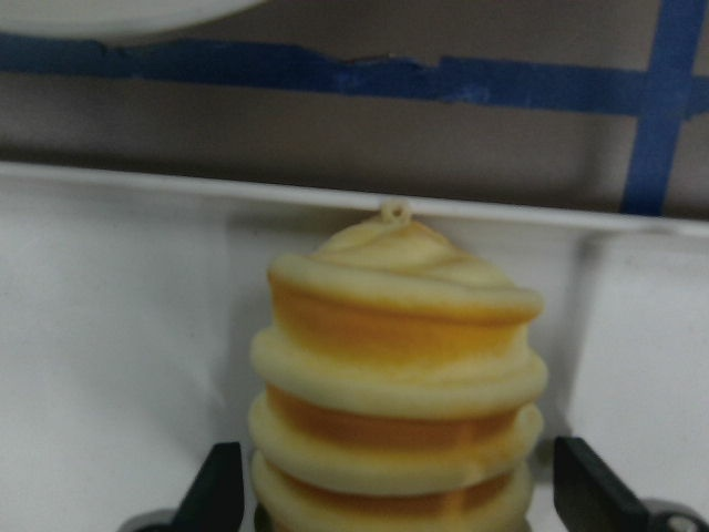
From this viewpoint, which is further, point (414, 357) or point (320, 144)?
point (320, 144)

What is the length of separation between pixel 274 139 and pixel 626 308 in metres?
0.10

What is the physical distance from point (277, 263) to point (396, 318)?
0.03 metres

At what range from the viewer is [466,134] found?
12.3 cm

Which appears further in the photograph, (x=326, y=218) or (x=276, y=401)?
(x=326, y=218)

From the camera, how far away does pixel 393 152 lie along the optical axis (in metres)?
0.12

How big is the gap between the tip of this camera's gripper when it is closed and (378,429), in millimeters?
69

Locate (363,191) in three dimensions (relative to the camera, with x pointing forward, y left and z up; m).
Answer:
(0.128, -0.002, 0.019)

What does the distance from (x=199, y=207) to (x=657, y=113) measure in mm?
111

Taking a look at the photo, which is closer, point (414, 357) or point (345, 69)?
point (414, 357)

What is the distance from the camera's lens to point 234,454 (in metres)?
0.14

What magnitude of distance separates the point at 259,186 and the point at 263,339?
0.121ft

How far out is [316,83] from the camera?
0.398 ft

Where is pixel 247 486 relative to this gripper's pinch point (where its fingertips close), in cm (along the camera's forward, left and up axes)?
(-0.8, 4.4, -0.7)

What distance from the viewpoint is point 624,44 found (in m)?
0.12

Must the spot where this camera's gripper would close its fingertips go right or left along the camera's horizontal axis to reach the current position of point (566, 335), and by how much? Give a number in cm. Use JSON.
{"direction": "right", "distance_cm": 4.3}

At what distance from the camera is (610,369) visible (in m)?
0.14

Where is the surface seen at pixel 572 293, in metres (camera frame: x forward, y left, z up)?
(0.130, -0.054, -0.007)

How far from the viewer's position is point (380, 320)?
3.74 inches

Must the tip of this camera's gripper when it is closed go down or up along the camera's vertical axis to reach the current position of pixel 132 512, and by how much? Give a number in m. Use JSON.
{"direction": "down", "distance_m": 0.019}

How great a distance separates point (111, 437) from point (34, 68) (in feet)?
0.34

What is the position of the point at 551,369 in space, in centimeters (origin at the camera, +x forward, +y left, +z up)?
(13.7, -5.2, -2.7)

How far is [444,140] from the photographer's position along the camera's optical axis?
123 millimetres

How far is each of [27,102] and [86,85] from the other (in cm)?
1.6

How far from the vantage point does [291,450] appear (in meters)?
0.10
